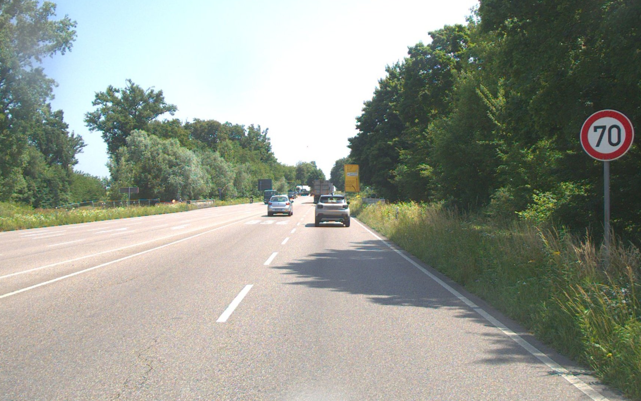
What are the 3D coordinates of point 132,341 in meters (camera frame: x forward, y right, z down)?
(6.54, -2.03, 1.45)

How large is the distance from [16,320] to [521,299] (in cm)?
644

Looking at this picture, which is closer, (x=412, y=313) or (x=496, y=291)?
(x=412, y=313)

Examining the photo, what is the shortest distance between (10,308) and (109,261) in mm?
6037

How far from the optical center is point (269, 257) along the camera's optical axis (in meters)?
15.4

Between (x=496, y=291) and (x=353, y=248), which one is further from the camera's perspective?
(x=353, y=248)

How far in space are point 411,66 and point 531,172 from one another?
19.6 metres

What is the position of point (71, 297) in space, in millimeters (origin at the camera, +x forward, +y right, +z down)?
(9439, -3861, 1431)

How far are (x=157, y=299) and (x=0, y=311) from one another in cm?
205

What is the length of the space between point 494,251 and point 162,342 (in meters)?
5.83

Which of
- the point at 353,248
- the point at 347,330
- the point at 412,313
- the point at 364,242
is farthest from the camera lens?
the point at 364,242

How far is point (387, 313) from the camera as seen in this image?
813 cm

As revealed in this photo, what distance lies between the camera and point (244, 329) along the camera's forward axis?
719cm

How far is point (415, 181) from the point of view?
61.4 meters

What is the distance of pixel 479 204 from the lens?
42.7m

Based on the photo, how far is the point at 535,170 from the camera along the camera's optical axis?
98.8 feet

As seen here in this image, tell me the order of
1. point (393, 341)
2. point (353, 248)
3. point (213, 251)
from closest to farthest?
point (393, 341), point (213, 251), point (353, 248)

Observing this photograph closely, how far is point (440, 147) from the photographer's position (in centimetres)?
3914

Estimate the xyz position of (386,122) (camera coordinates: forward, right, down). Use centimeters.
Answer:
(7911, 871, -981)

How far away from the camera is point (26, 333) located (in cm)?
694

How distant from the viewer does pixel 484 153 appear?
123 ft

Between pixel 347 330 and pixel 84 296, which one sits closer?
pixel 347 330

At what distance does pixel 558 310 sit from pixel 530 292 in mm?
1193
